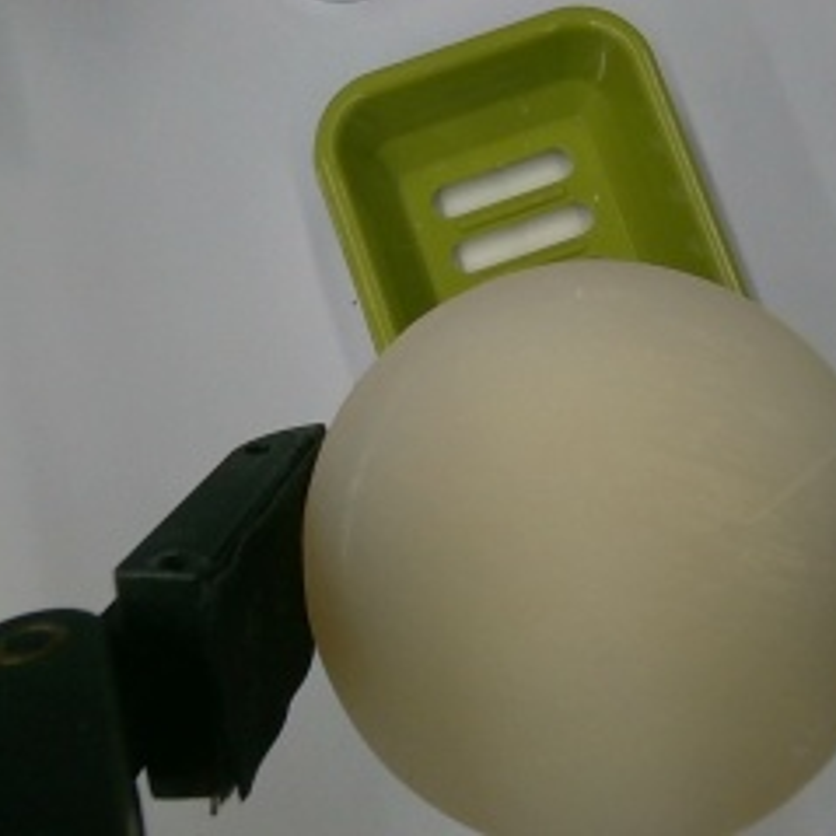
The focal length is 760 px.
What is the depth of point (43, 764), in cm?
5.0
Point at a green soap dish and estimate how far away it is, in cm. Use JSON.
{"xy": [501, 155], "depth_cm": 22.5}
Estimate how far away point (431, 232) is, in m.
0.221
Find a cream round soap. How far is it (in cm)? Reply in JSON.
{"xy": [606, 533], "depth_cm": 7.3}
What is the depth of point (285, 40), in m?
0.244
